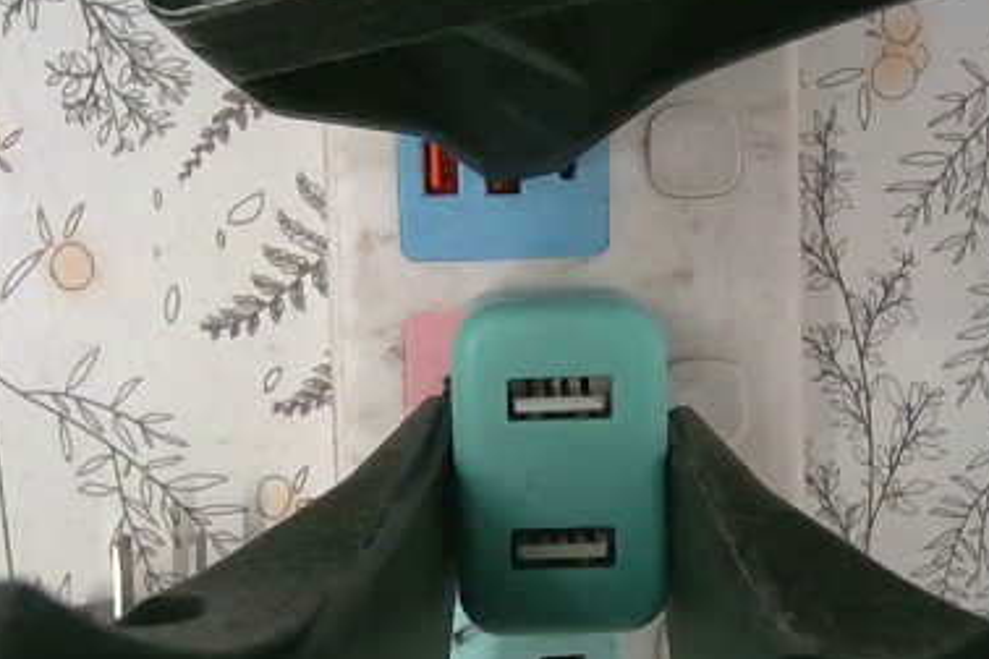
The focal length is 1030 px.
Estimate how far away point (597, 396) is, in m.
0.124
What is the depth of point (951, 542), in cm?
20.7
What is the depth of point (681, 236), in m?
0.169
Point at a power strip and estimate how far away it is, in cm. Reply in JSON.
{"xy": [705, 244], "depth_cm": 16.9}
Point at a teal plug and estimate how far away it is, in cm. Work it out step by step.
Location: (558, 370)
Edge pixels: (558, 291), (558, 631)
Span in the image = 631 − 291 = 340 px
Real span ≈ 4.1 cm
Depth = focal length × real span ÷ span in the image = 1030 × 4.1 ÷ 340 = 12.4 cm
